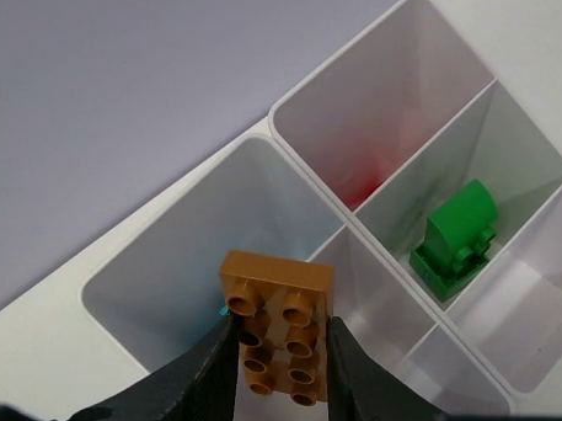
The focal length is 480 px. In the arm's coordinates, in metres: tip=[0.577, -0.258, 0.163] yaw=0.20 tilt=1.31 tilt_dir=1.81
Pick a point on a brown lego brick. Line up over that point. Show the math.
Brown lego brick: at (273, 284)
Going straight down, the gripper lands at: (282, 326)
Offset right in the image ≈ 0.001 m
Offset up in the image ≈ 0.006 m
Image right, in the arm's axes = (cos(yaw), sin(yaw)) = (cos(0.20), sin(0.20)) = (0.980, 0.199)
Image up, in the arm's axes = (-sin(yaw), cos(yaw)) = (-0.199, 0.980)
Move = offset right · image right + offset up · image up = 0.001 · (0.980, 0.199) + 0.006 · (-0.199, 0.980) = (0.000, 0.006) m
Goal = tip + move = (0.577, -0.258) + (0.000, 0.006) = (0.577, -0.252) m
Length of the move = √(0.000² + 0.006²) = 0.006 m
Lined up before moving (within 0.02 m)? 0.006 < 0.02, so yes
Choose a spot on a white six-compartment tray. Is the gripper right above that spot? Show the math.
White six-compartment tray: at (279, 121)
Going straight down, the gripper lands at: (282, 326)
Offset right in the image ≈ -0.006 m
Offset up in the image ≈ 0.090 m
Image right, in the arm's axes = (cos(yaw), sin(yaw)) = (cos(0.20), sin(0.20)) = (0.980, 0.199)
Image up, in the arm's axes = (-sin(yaw), cos(yaw)) = (-0.199, 0.980)
Move = offset right · image right + offset up · image up = -0.006 · (0.980, 0.199) + 0.090 · (-0.199, 0.980) = (-0.024, 0.087) m
Goal = tip + move = (0.577, -0.258) + (-0.024, 0.087) = (0.553, -0.171) m
Length of the move = √((-0.024)² + 0.087²) = 0.090 m
Lined up (within 0.02 m)? 0.090 ≥ 0.02, so no
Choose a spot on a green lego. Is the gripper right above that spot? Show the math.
Green lego: at (460, 239)
Going straight down, the gripper lands at: (282, 326)
Offset right in the image ≈ 0.073 m
Offset up in the image ≈ 0.067 m
Image right, in the arm's axes = (cos(yaw), sin(yaw)) = (cos(0.20), sin(0.20)) = (0.980, 0.199)
Image up, in the arm's axes = (-sin(yaw), cos(yaw)) = (-0.199, 0.980)
Move = offset right · image right + offset up · image up = 0.073 · (0.980, 0.199) + 0.067 · (-0.199, 0.980) = (0.058, 0.080) m
Goal = tip + move = (0.577, -0.258) + (0.058, 0.080) = (0.635, -0.178) m
Length of the move = √(0.058² + 0.080²) = 0.099 m
Lined up (within 0.02 m)? 0.099 ≥ 0.02, so no
